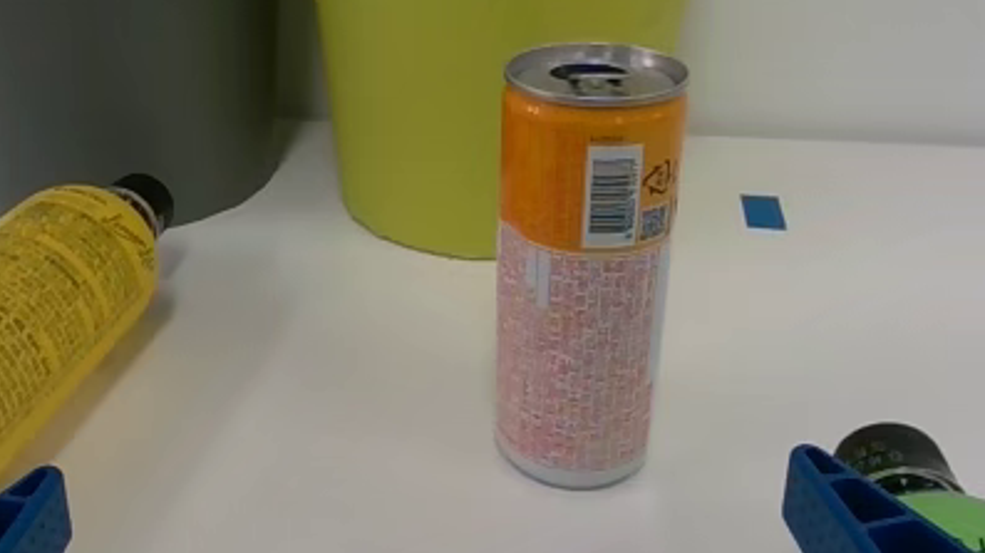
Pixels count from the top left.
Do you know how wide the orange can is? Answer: Roughly 0.049 m
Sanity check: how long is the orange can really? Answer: Roughly 0.139 m
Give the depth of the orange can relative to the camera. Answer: Roughly 0.272 m
